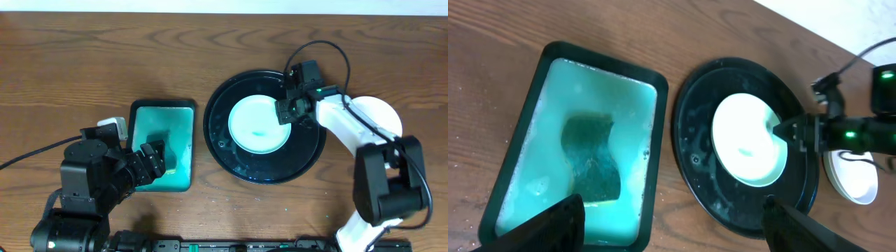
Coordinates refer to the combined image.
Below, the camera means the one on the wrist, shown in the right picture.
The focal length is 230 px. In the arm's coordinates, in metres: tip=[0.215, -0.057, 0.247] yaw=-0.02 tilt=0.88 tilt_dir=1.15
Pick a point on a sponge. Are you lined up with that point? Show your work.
Sponge: at (591, 157)
Going straight down, the gripper lands at: (594, 203)
Gap right in the image ≈ -0.011 m
Gap up in the image ≈ 0.063 m
Image right, in the arm's axes = (cos(yaw), sin(yaw)) = (cos(-0.02), sin(-0.02)) = (1.000, -0.020)
Image up, in the arm's axes = (-sin(yaw), cos(yaw)) = (0.020, 1.000)
Move = gap right × image right + gap up × image up = -0.011 × (1.000, -0.020) + 0.063 × (0.020, 1.000) = (-0.010, 0.063) m
Target = tip + move = (0.215, -0.057) + (-0.010, 0.063) = (0.205, 0.006) m
Distance to move = √((-0.010)² + 0.063²) = 0.064 m
Lined up (within 0.02 m)? 0.064 ≥ 0.02, so no
